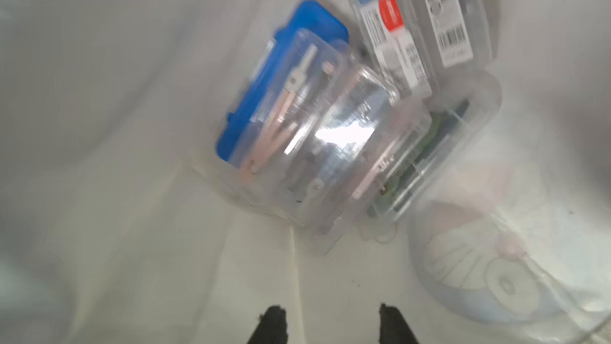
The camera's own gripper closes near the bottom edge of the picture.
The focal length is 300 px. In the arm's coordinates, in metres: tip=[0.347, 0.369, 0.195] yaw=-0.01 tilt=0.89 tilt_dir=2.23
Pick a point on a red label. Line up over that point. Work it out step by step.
Red label: pixel (388, 7)
Where the gripper would land: (456, 271)
Gap right in the image ≈ -0.025 m
Gap up in the image ≈ 0.169 m
Image right, in the arm's axes = (cos(yaw), sin(yaw)) = (cos(-0.01), sin(-0.01)) = (1.000, -0.010)
Image up, in the arm's axes = (-sin(yaw), cos(yaw)) = (0.010, 1.000)
Move = gap right × image right + gap up × image up = -0.025 × (1.000, -0.010) + 0.169 × (0.010, 1.000) = (-0.023, 0.169) m
Target = tip + move = (0.347, 0.369) + (-0.023, 0.169) = (0.324, 0.538) m
Length of the move = √((-0.023)² + 0.169²) = 0.171 m
Lined up already (within 0.02 m)? 0.171 ≥ 0.02, so no
